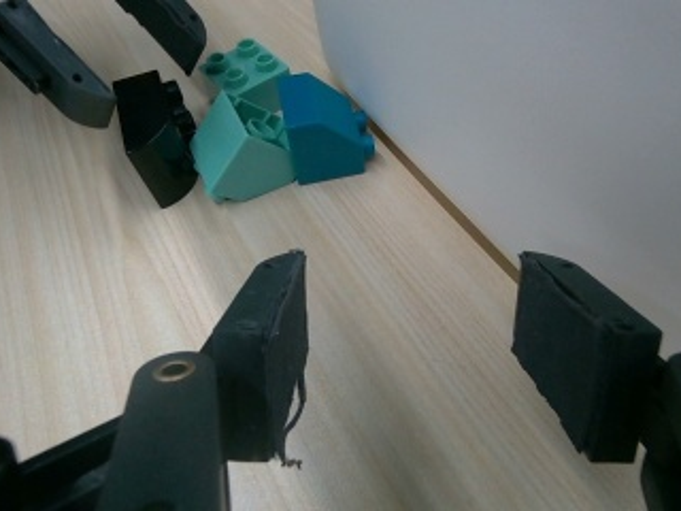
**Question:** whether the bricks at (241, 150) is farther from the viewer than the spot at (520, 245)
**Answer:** Yes.

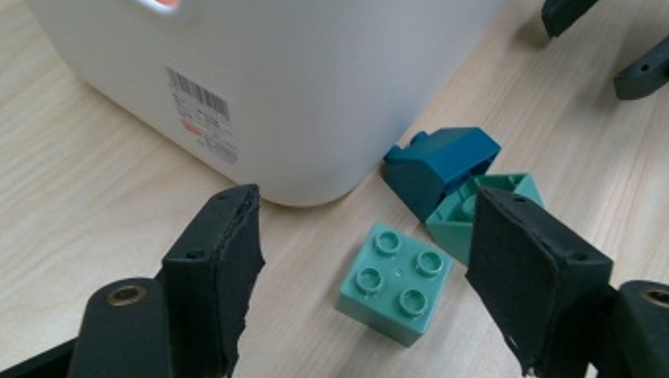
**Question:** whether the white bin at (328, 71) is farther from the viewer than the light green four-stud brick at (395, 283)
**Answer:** No.

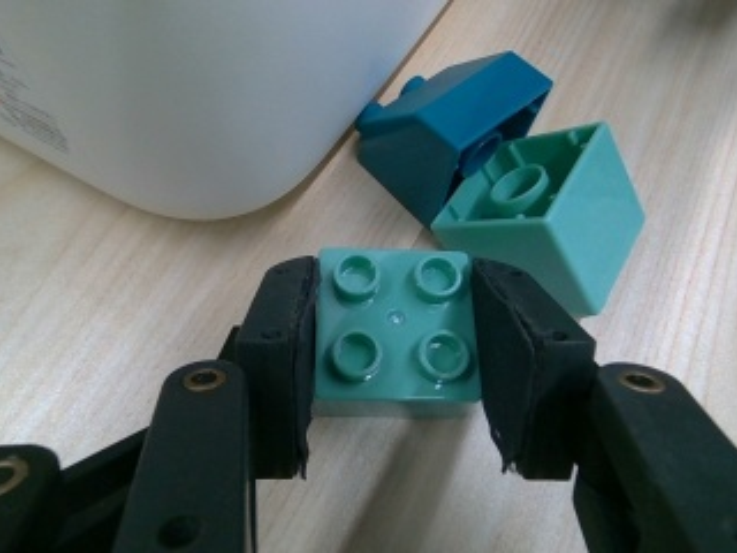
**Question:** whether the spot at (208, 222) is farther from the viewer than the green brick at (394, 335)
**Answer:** Yes.

